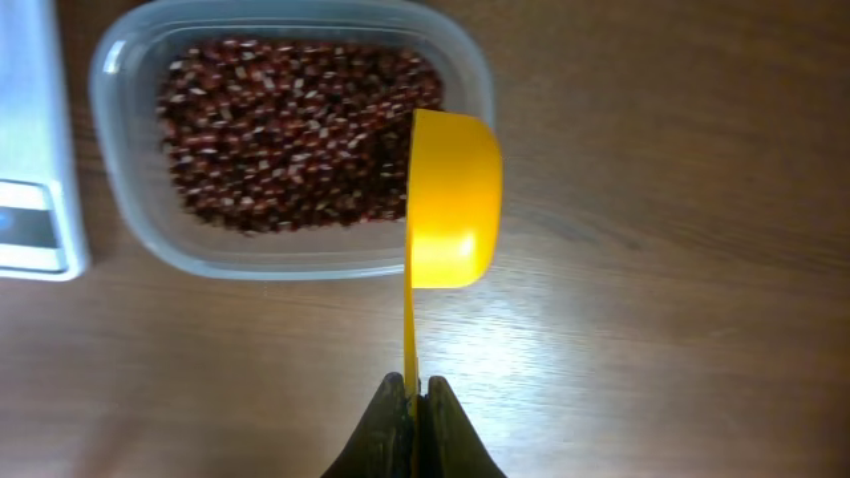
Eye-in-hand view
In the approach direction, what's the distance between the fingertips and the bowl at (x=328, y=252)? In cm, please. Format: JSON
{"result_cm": 11.8}
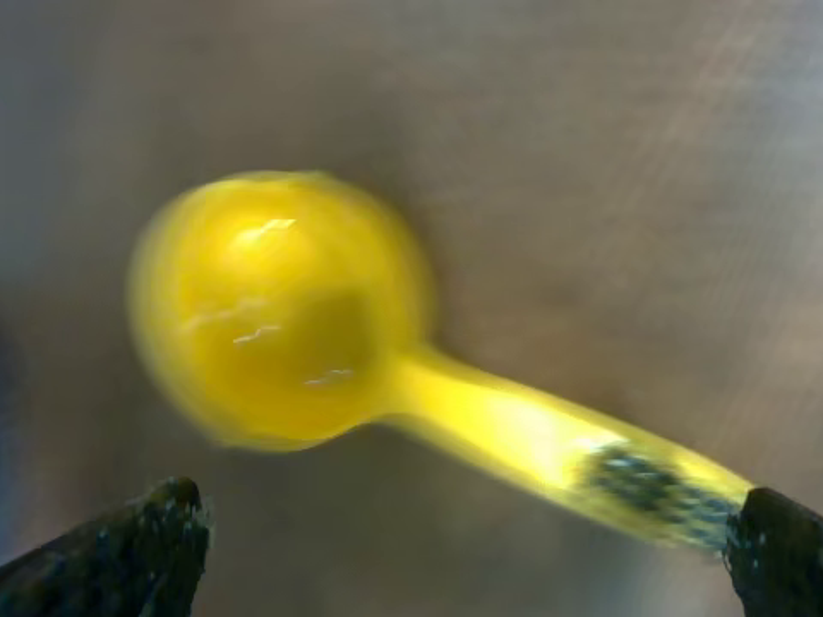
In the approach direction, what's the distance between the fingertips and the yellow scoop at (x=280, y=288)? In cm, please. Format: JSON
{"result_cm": 6.4}
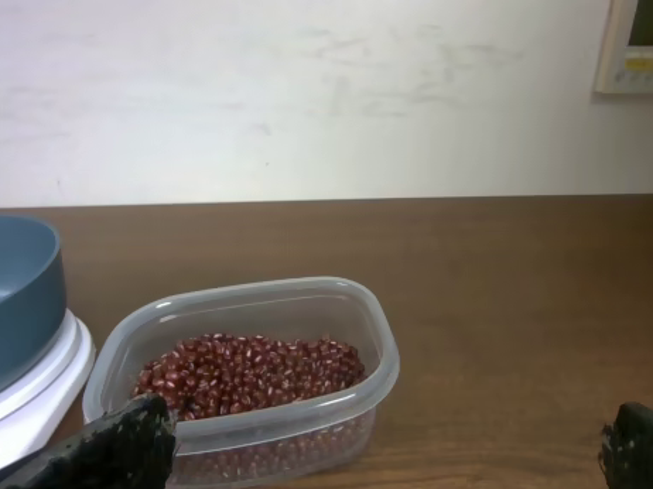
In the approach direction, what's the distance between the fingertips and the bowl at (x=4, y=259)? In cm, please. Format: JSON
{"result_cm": 22.9}
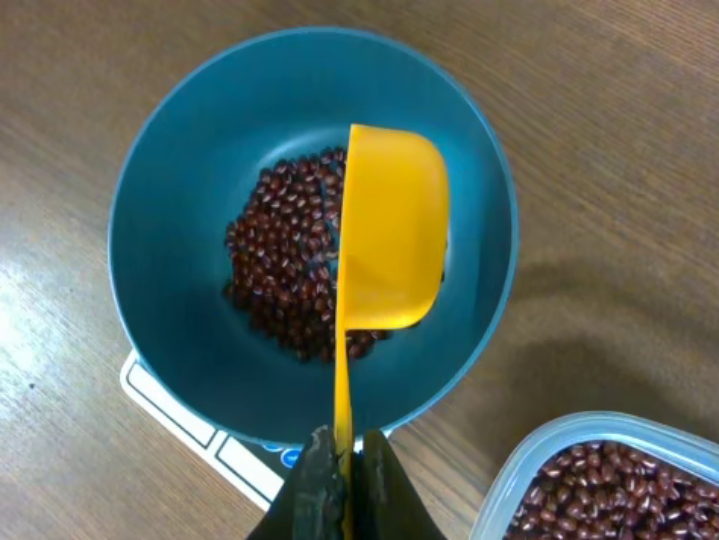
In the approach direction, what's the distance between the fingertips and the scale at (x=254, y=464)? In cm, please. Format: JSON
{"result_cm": 13.5}
